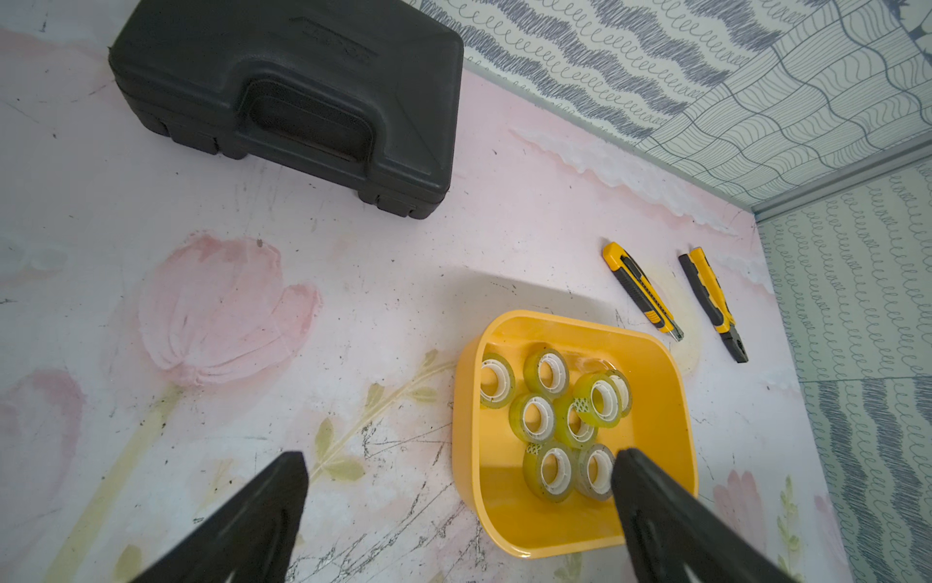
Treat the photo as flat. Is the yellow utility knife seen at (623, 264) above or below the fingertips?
above
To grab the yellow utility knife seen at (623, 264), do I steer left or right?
right
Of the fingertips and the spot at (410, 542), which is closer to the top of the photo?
the fingertips
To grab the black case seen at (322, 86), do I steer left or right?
left
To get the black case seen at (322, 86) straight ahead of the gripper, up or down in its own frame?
up
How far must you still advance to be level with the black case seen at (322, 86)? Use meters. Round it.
0.23 m
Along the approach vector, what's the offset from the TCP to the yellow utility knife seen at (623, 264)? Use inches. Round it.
13 in
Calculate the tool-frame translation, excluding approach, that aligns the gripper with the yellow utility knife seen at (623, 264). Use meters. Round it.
0.21 m to the right; 0.08 m down
